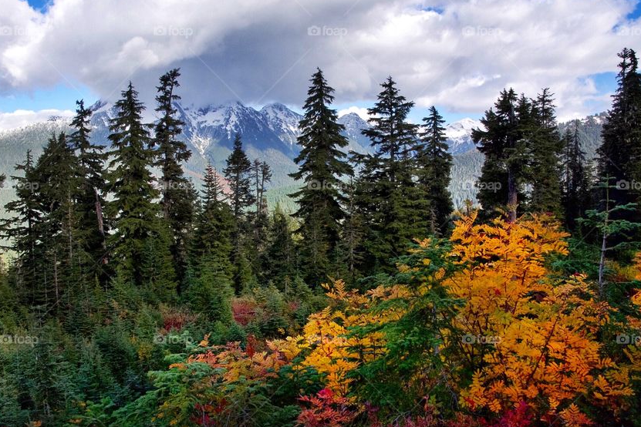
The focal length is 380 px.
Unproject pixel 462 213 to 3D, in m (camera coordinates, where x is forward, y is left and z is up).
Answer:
(6.39, -2.38, 0.00)

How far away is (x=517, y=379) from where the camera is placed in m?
5.02

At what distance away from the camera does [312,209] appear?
22982 mm

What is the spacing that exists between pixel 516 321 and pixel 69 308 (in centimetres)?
2082

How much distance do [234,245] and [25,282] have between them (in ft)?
44.6

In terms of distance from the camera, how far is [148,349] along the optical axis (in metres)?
11.3

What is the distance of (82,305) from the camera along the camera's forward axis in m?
17.0

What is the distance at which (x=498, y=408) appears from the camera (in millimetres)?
4921

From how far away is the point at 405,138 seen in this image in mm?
22706

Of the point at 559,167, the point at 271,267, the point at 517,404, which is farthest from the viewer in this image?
the point at 559,167

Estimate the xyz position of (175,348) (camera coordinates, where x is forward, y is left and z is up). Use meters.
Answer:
(11.09, 4.27, -3.97)

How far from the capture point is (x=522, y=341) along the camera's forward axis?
16.9ft

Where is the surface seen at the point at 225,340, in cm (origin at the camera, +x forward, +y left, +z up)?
(1285, 323, -430)

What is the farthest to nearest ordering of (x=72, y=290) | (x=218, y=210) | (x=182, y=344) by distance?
(x=218, y=210), (x=72, y=290), (x=182, y=344)

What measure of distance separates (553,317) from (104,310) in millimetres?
17870

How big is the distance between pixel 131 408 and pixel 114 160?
778 inches

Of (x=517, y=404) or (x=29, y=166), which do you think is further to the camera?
(x=29, y=166)

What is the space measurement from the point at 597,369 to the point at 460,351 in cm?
191

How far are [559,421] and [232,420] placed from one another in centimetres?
426

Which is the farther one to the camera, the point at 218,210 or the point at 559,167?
the point at 559,167

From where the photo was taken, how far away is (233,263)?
25961mm

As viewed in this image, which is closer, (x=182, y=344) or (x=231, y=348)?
(x=231, y=348)

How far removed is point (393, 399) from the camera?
5.35m
